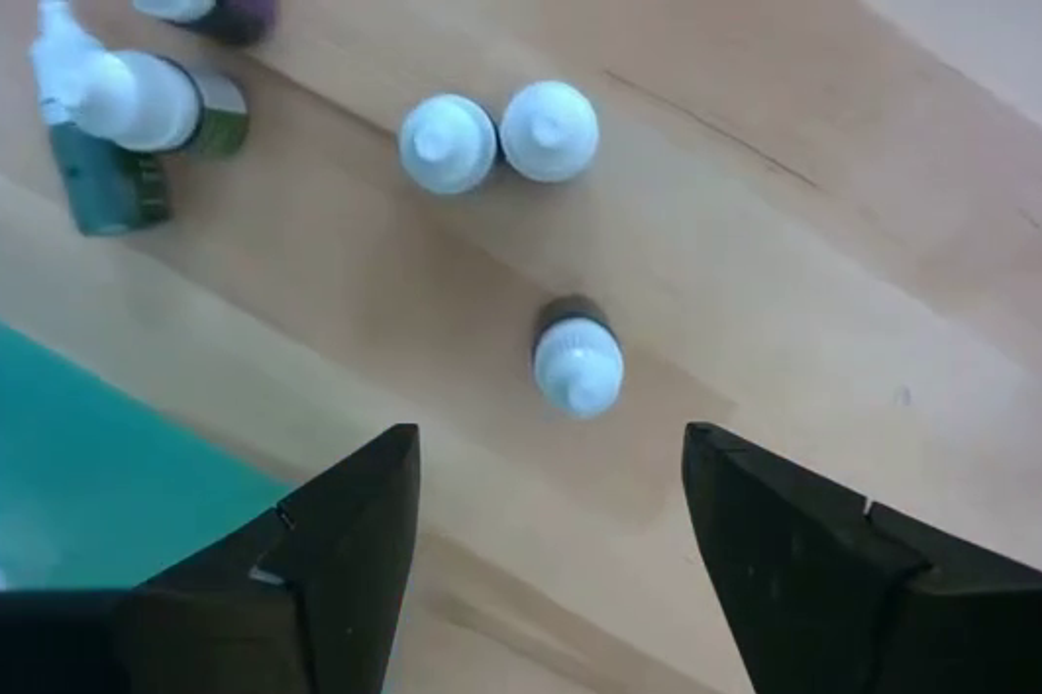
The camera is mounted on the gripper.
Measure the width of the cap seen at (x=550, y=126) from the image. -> 1.6 cm
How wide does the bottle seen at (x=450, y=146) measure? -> 1.7 cm
